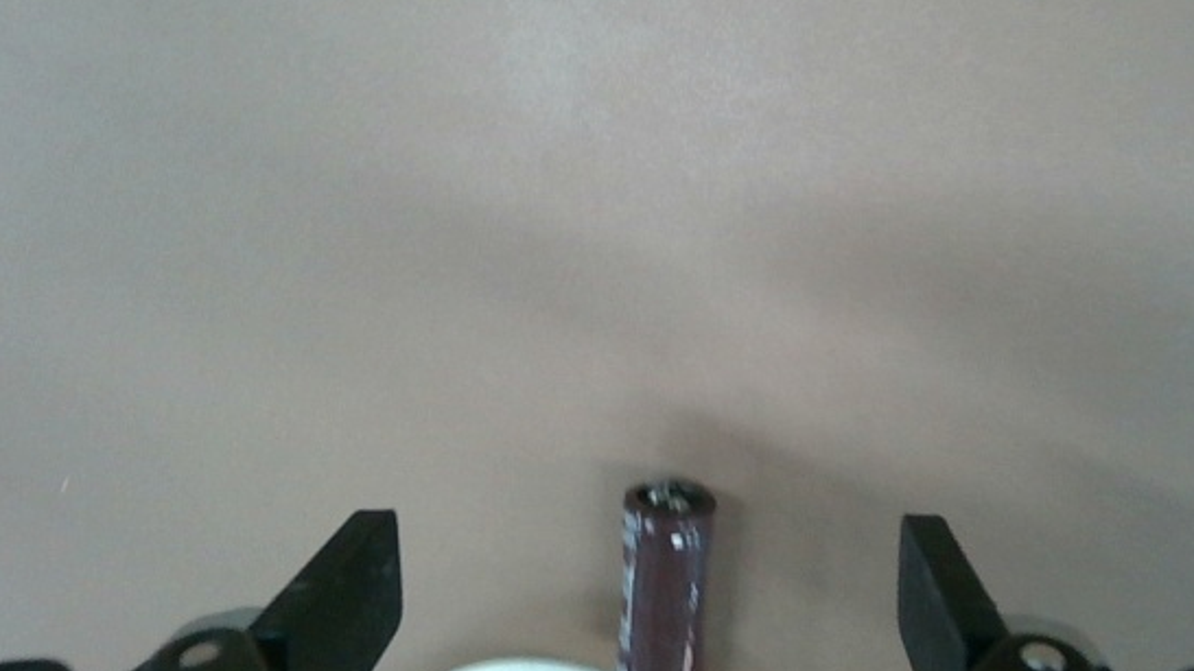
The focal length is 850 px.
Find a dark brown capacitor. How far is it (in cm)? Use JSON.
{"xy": [668, 514], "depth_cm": 25.9}
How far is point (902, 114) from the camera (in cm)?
25.8
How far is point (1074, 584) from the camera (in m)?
0.258
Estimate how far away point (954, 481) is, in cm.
26.3
